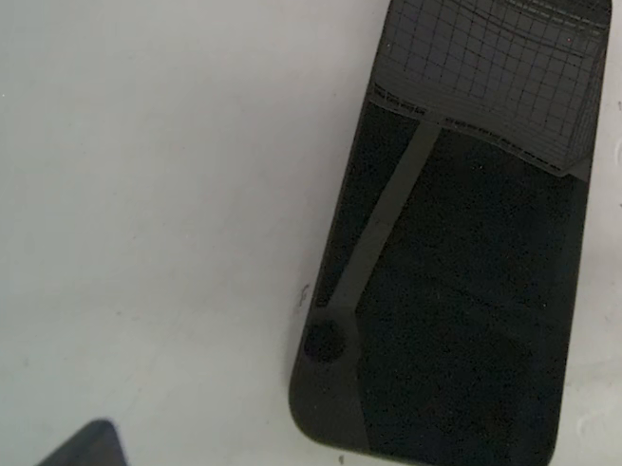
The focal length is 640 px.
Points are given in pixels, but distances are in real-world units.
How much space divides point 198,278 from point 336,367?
43 millimetres

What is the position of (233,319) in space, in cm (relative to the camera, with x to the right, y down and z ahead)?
(-1.8, 2.0, 18.7)

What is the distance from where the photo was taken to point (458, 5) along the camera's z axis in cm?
19.4

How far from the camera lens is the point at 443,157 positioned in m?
0.188

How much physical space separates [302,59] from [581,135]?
0.090 m

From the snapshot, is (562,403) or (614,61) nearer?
(562,403)

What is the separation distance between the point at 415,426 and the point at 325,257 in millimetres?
47

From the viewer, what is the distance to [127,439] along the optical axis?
18.3cm

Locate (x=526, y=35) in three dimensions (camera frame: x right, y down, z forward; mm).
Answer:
(69, -59, 192)

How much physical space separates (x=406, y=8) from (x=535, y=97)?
0.159 feet

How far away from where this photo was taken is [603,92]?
0.646ft

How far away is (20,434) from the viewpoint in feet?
0.602

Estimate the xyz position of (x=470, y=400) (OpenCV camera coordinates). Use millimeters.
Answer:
(44, 41, 178)

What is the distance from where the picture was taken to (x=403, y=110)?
0.189 meters

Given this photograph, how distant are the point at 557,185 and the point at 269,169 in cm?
8.6

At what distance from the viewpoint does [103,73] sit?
0.197 metres

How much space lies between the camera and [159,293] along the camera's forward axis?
0.188 meters

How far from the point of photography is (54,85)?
0.196 meters

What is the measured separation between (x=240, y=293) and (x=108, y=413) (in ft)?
0.128
